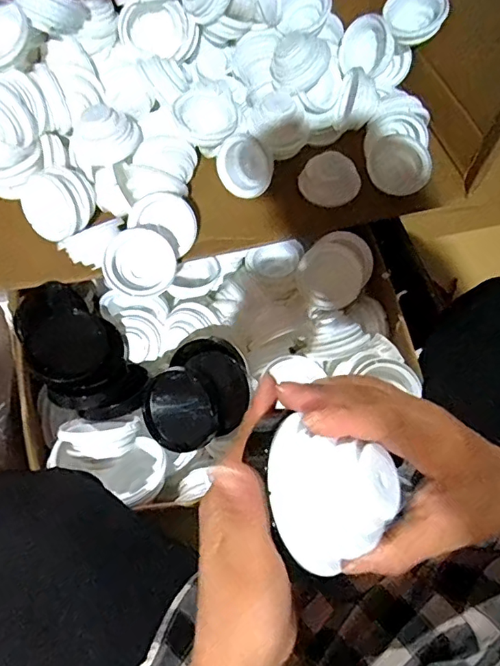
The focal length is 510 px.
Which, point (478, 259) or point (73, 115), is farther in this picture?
point (478, 259)

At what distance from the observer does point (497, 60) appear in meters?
0.611

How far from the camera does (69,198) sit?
0.598 metres

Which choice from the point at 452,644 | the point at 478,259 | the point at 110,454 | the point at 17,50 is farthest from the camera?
the point at 478,259

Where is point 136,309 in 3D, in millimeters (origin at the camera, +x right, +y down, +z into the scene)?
(-148, -32, 666)

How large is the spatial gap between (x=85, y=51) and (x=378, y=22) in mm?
390

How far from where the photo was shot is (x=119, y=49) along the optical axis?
0.654 metres

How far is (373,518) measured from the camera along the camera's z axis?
9.97 inches

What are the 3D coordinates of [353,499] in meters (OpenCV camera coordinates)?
(0.052, 0.083, 0.258)

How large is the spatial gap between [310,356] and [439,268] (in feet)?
1.892

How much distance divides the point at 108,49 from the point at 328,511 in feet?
2.072

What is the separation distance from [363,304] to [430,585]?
0.378 meters

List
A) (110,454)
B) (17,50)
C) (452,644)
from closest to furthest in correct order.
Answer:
(452,644), (110,454), (17,50)

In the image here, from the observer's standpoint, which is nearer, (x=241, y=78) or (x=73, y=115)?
(x=73, y=115)

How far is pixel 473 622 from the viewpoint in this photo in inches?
13.75

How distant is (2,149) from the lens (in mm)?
594

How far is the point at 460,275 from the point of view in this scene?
117.2 centimetres

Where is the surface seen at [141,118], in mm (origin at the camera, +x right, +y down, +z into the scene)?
(-148, -291, 684)

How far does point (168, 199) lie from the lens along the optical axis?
2.021ft

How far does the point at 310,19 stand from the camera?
2.391 feet

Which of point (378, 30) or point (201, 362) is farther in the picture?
point (378, 30)

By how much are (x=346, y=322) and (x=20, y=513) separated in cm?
40.7

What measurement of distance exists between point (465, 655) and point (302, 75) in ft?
2.101
